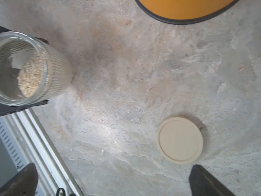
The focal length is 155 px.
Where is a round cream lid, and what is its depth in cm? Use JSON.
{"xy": [179, 139], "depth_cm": 28.9}
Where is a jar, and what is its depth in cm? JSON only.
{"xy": [23, 70], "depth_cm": 21.5}
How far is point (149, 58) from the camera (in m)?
0.327
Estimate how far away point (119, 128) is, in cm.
34.2
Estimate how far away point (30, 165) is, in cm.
9.0
